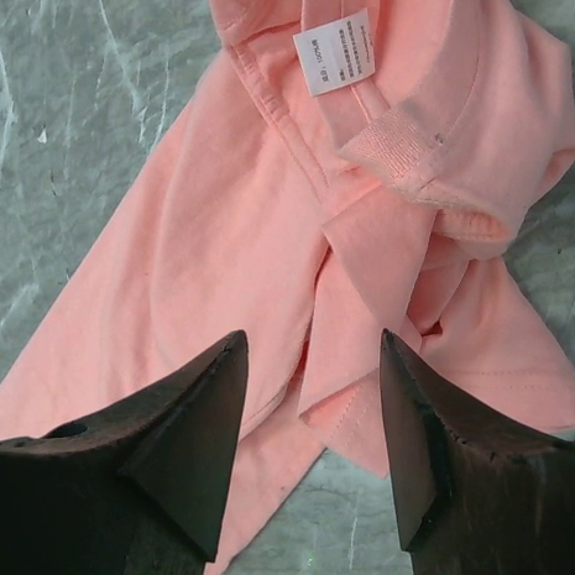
1. Where does the bunched sleeve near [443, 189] sit laterally compared with the fingertips? No need to be exact.
Right by 4cm
2. The white neck label — how far ahead of the fingertips along the approach axis? No need to be exact.
~11cm
3. Is the bunched sleeve still farther away than 7cm along the line the tool tip is pointing?
No
